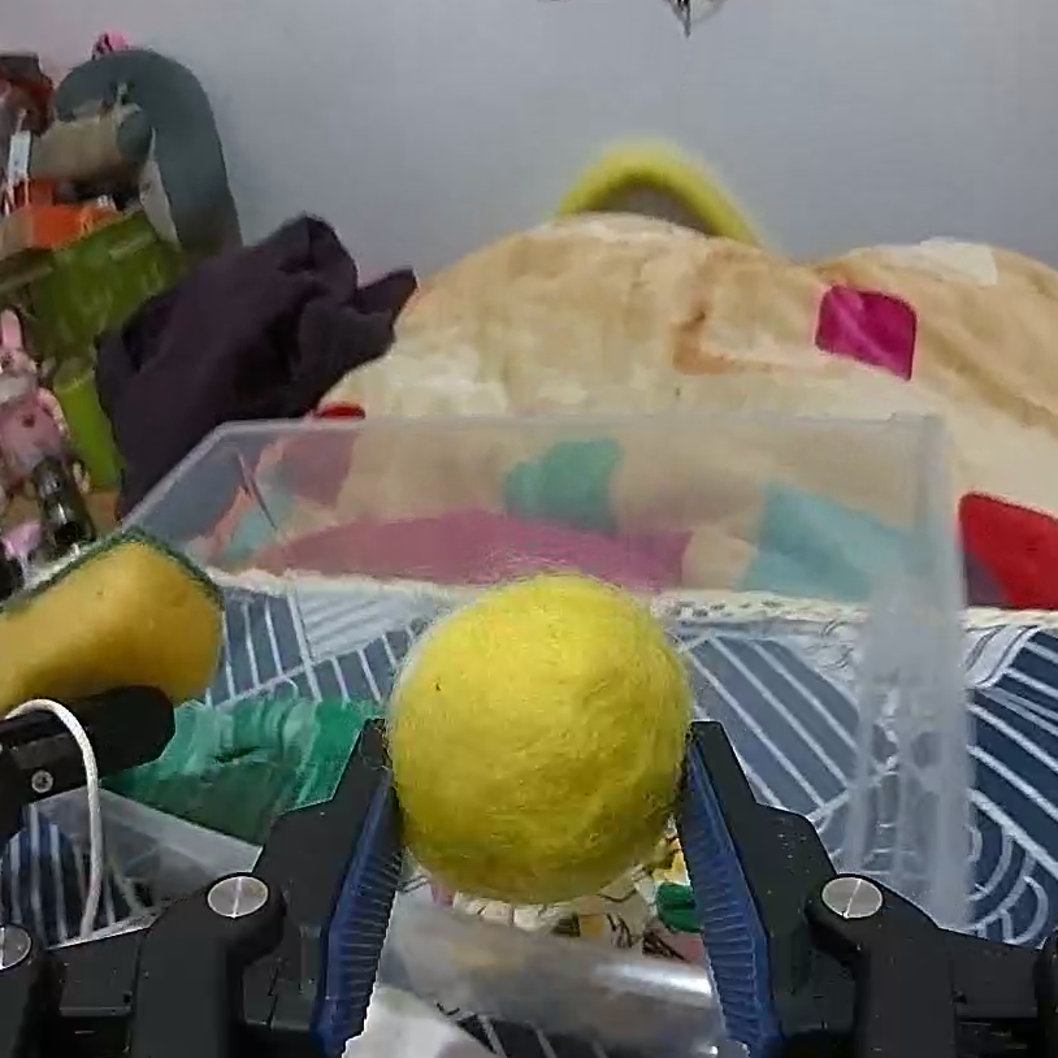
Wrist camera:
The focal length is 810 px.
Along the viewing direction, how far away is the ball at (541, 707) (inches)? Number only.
4.1
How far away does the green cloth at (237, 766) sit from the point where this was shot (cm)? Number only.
19.1
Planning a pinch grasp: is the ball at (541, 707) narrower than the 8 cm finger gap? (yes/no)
yes
